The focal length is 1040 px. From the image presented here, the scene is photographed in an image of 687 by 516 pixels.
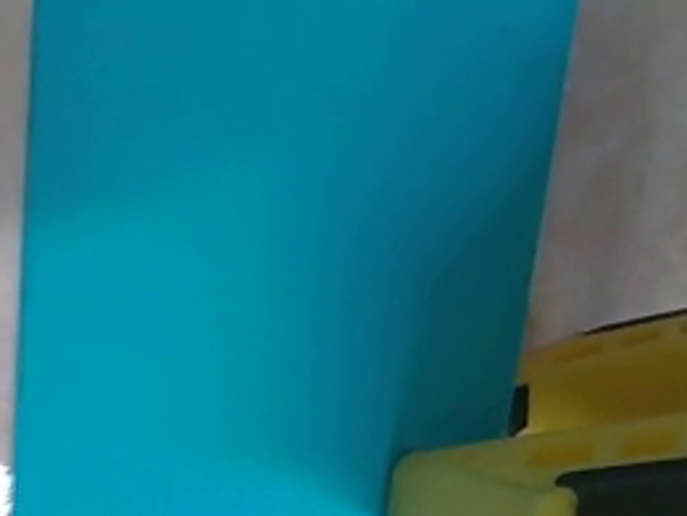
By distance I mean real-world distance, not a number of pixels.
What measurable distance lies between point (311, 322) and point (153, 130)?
1.73 inches

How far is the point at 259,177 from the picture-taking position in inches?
5.70

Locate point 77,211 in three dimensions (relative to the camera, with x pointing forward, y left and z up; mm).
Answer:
(124, 32, 6)

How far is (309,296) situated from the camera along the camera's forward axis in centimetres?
15.8

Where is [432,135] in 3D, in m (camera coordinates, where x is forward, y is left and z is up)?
(0.169, -0.013, 0.019)

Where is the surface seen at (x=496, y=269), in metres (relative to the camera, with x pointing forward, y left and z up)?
(0.188, -0.026, -0.002)

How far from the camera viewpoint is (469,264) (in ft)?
0.599

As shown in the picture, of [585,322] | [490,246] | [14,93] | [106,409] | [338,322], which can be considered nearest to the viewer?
[14,93]

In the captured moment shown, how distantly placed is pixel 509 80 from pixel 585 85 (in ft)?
0.119

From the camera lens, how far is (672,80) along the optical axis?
0.774 ft

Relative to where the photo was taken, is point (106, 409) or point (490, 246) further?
point (490, 246)

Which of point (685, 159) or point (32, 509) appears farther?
point (685, 159)

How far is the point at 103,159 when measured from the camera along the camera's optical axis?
0.409 feet

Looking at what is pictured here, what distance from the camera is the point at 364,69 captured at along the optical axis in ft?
0.509

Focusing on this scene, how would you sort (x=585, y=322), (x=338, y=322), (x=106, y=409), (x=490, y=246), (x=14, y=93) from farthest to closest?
(x=585, y=322) > (x=490, y=246) > (x=338, y=322) > (x=106, y=409) > (x=14, y=93)

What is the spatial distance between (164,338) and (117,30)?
42 millimetres

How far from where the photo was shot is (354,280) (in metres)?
0.164

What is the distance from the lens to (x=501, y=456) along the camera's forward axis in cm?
16.0

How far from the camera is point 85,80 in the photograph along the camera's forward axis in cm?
12.0

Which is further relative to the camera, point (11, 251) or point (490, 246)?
point (490, 246)

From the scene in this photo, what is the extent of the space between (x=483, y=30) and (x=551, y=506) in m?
0.075

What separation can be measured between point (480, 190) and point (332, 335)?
0.038 metres
